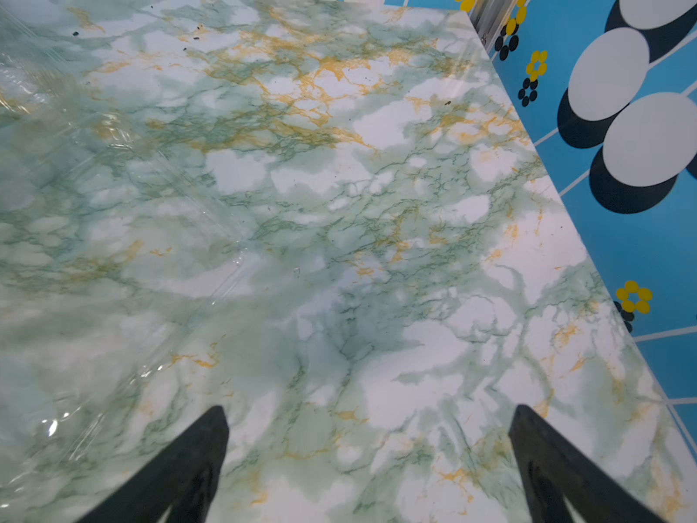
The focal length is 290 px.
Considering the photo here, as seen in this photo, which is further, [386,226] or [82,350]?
[386,226]

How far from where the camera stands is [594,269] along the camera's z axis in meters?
0.273

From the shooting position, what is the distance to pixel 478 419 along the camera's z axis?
0.671 feet

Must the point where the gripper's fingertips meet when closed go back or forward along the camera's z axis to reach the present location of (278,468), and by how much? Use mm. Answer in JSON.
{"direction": "forward", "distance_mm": 79}

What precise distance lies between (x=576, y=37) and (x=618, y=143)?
0.126m

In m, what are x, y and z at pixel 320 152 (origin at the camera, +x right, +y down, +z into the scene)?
(-0.025, -0.092, 0.265)

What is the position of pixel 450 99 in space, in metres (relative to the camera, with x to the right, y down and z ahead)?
(0.116, -0.172, 0.326)

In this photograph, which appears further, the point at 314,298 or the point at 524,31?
the point at 524,31

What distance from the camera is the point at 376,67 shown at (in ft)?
1.058

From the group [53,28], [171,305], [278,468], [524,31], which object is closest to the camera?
[278,468]

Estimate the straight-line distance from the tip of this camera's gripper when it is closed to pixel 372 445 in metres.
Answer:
0.110

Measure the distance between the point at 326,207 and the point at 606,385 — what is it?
0.265 metres

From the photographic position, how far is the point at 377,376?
20.4 centimetres

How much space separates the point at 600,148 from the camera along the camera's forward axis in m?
0.305

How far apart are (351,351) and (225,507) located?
4.17 inches

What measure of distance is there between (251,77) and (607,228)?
398 millimetres

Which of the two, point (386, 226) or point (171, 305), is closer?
point (171, 305)

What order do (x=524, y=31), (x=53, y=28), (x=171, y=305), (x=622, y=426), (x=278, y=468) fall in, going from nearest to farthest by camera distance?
(x=278, y=468), (x=171, y=305), (x=622, y=426), (x=53, y=28), (x=524, y=31)

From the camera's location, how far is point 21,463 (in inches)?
6.21

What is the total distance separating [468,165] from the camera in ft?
0.963

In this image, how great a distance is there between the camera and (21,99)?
23.1 centimetres

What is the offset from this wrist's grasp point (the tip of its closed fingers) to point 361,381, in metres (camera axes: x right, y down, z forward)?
(0.006, 0.027, 0.105)

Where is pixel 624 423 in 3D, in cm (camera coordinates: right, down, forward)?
(21.5, 11.8, 22.2)

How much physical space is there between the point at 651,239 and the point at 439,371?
25.4cm

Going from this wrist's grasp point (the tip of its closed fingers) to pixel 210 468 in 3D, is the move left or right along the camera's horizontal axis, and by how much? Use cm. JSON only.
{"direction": "left", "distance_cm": 4.5}

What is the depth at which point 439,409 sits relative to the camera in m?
0.203

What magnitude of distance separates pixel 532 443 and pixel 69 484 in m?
0.219
